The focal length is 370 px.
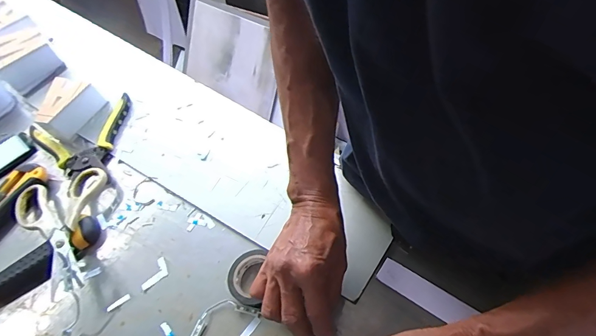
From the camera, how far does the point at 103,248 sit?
499mm

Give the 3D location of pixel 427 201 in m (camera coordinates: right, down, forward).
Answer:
(0.106, 0.027, 0.292)

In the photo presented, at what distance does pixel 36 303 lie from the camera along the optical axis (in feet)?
1.56

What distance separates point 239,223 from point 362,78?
282 mm

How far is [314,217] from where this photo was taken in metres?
0.38

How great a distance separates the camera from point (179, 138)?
1.891 feet

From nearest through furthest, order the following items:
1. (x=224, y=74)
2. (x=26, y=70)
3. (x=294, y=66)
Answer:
(x=294, y=66)
(x=26, y=70)
(x=224, y=74)

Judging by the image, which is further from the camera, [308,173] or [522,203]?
[308,173]

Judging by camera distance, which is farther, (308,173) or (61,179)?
(61,179)

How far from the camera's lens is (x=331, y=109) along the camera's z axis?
401mm

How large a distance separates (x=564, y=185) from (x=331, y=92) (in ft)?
0.78

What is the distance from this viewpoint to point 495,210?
9.94 inches

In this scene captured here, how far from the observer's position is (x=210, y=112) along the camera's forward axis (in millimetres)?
599

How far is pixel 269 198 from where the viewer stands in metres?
0.50

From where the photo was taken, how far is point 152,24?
6.395 ft

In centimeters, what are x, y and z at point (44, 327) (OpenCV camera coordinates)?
(-27.8, 17.8, 45.9)

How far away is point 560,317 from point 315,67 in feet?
0.99

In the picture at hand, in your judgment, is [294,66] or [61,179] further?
[61,179]

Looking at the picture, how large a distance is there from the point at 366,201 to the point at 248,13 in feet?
3.95

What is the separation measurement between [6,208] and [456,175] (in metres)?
0.56

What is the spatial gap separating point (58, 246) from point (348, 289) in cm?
33.9

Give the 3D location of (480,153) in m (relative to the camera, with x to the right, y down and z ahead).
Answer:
(0.119, -0.009, 0.231)

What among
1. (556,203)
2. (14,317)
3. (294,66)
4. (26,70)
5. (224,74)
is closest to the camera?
(556,203)
